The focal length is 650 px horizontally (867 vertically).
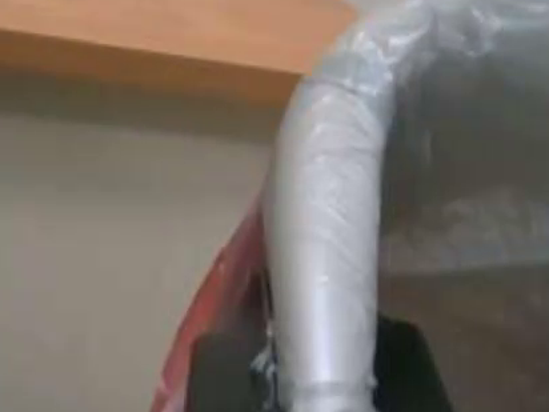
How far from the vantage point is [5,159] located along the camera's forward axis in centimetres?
30.2

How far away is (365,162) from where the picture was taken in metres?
0.12

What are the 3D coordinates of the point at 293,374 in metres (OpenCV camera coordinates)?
(0.003, 0.021, 0.109)

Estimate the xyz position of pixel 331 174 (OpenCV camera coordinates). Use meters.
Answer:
(0.010, -0.004, 0.121)

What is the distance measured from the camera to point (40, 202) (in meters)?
0.31

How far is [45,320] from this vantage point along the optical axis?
1.097 ft

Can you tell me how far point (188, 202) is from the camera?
0.33 metres

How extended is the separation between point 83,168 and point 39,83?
0.04m

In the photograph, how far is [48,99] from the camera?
299mm

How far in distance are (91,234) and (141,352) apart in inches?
2.41

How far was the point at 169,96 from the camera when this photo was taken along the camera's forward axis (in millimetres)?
312

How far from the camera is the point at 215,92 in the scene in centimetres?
30.9

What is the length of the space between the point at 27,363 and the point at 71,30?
0.447 ft

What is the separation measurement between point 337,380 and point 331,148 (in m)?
0.03

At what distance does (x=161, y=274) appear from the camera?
1.121 feet

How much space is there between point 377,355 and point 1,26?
0.22 meters

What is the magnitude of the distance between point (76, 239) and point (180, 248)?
53mm

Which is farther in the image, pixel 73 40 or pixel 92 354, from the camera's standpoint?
pixel 92 354

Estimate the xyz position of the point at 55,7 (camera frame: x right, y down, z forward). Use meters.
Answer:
(-0.107, -0.072, 0.317)

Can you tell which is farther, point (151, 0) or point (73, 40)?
point (151, 0)
